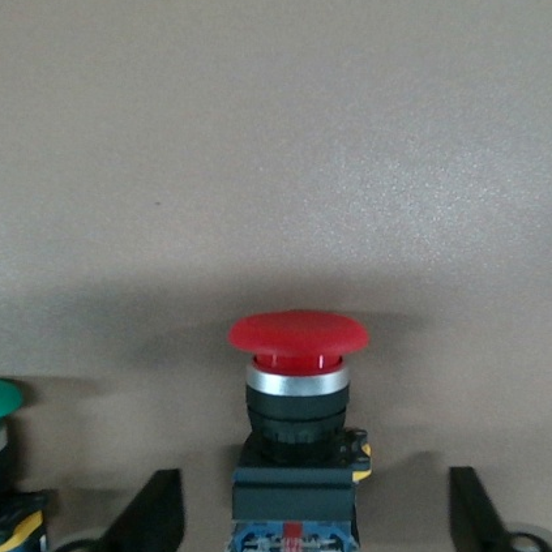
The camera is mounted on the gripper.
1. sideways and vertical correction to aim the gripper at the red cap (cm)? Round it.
0 cm left; 5 cm up
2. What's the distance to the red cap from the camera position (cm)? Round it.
14 cm
